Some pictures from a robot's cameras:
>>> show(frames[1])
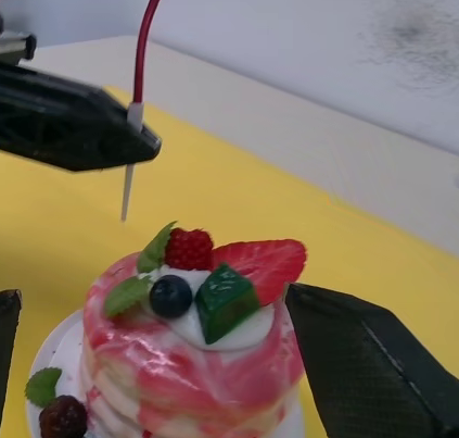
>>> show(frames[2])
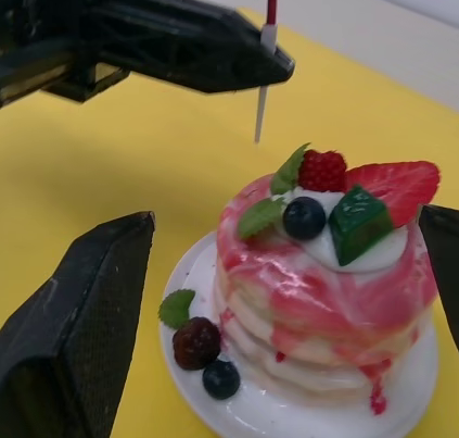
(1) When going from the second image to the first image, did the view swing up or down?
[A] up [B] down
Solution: [A]
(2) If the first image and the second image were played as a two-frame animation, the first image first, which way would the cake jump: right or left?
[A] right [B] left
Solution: [A]
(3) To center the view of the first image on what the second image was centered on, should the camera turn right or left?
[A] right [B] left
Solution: [B]
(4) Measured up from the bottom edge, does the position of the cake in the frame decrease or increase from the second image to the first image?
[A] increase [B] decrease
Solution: [B]
